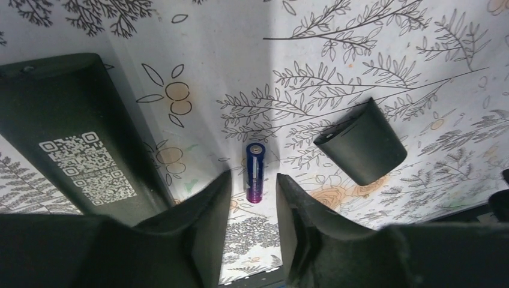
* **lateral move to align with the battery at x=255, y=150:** 0.2 cm to the right
